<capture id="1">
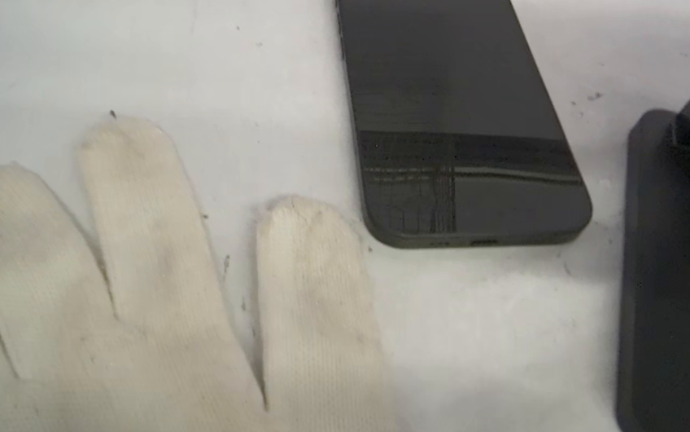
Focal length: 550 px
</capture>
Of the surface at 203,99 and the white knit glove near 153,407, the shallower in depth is the white knit glove near 153,407.
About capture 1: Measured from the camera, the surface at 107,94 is twenty centimetres away.
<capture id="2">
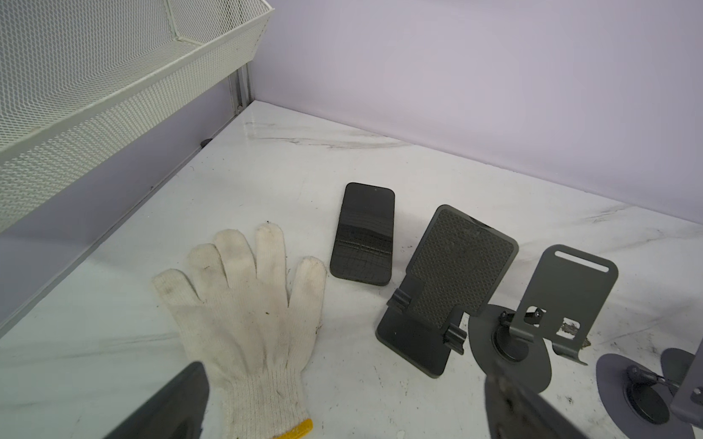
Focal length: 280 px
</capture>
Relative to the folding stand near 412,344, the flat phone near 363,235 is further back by nine centimetres.
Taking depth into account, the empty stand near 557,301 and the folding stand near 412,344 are thirteen centimetres apart.
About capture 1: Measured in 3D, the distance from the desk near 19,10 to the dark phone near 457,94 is nineteen centimetres.
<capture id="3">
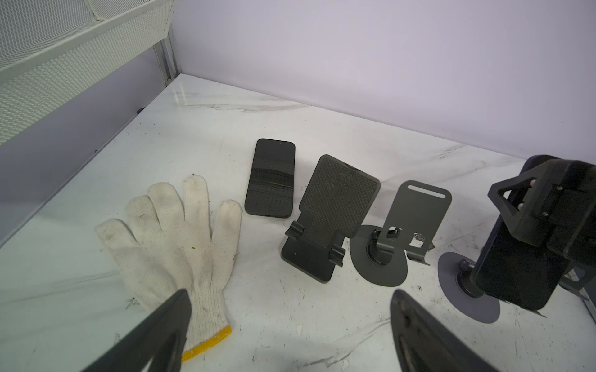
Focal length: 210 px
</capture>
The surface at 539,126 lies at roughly forty-seven centimetres from the camera.
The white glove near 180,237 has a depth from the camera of twenty-six centimetres.
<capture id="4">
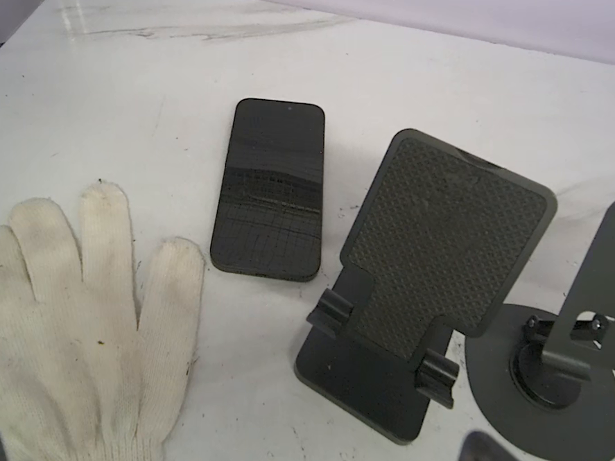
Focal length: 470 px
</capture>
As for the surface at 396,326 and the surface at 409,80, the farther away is the surface at 409,80.
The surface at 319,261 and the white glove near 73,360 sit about sixteen centimetres from each other.
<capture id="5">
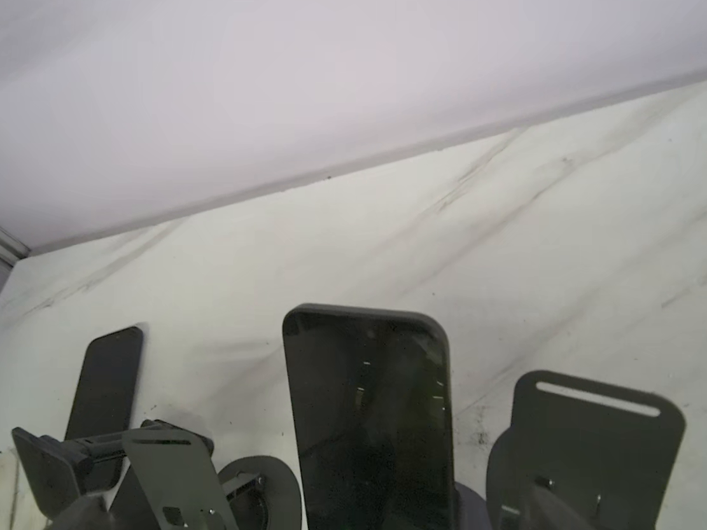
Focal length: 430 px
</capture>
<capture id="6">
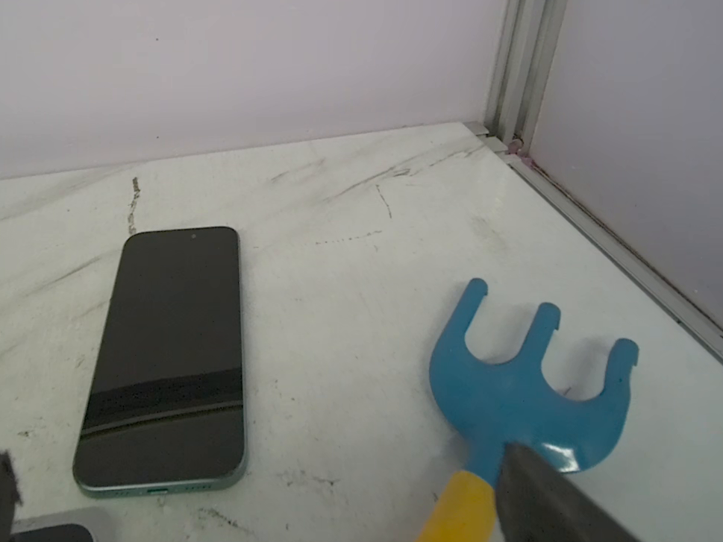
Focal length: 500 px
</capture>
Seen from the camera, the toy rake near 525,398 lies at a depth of twenty-three centimetres.
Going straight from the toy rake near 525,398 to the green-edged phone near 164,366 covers sixteen centimetres.
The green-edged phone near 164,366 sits twenty-three centimetres from the camera.
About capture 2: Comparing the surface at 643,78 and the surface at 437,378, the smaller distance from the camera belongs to the surface at 437,378.
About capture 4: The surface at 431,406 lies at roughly twenty-eight centimetres from the camera.
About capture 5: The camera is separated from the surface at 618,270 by thirty-two centimetres.
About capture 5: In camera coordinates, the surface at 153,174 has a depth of fifty-one centimetres.
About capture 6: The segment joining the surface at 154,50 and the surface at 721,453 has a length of thirty-eight centimetres.
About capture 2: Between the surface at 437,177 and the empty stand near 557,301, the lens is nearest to the empty stand near 557,301.
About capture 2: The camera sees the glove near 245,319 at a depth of twenty-seven centimetres.
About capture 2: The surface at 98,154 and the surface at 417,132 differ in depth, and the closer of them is the surface at 98,154.
